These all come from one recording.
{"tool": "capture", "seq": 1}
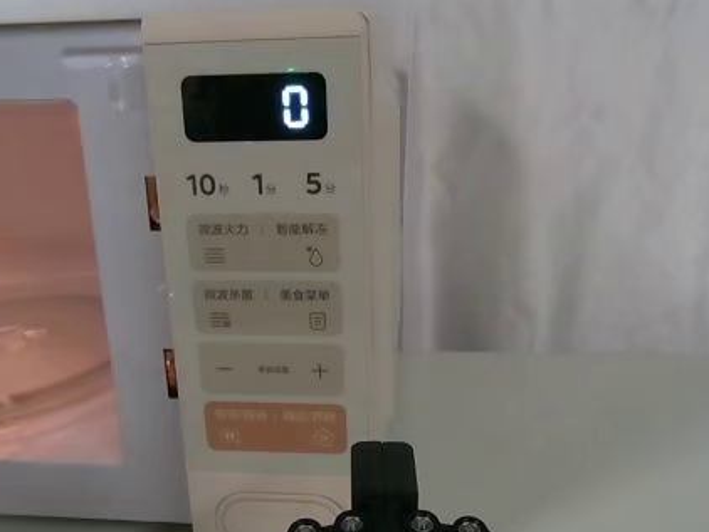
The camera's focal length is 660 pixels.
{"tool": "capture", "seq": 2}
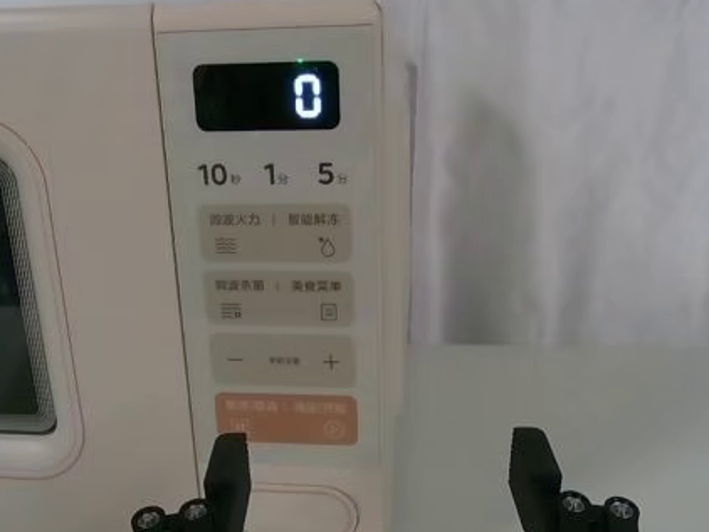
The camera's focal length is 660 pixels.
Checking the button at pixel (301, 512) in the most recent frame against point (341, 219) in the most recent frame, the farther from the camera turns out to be the button at pixel (301, 512) in the most recent frame.
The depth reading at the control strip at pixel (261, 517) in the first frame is 0.289 metres.
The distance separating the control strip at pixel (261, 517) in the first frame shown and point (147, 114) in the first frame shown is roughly 0.175 metres.
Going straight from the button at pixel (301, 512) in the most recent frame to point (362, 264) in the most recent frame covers 0.116 metres.
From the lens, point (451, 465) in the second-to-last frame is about 0.395 metres away.
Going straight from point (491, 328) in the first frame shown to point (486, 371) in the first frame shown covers 0.126 metres.
